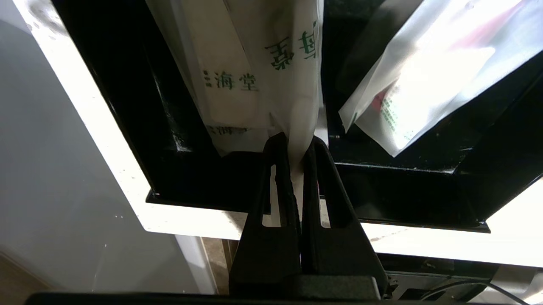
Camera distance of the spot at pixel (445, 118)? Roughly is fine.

Along the camera's viewing axis, the spot at pixel (445, 118) is 16 cm out.

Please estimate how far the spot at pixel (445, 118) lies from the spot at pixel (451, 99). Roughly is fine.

In the real scene, the spot at pixel (445, 118) and the spot at pixel (451, 99) are separated by 3 cm, point to point.

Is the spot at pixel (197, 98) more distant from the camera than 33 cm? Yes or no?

no

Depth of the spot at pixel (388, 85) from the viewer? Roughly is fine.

The distance between the lens and the spot at pixel (388, 85) is 13 cm.

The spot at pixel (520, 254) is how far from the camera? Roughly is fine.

In camera coordinates, the spot at pixel (520, 254) has a depth of 27 cm.

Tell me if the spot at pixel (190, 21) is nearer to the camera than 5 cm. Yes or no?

no

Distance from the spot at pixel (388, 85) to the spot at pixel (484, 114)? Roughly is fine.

Straight-line distance, the spot at pixel (484, 114) to the spot at pixel (388, 85): 7 cm.

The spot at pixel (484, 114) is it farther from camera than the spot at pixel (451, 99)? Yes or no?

yes

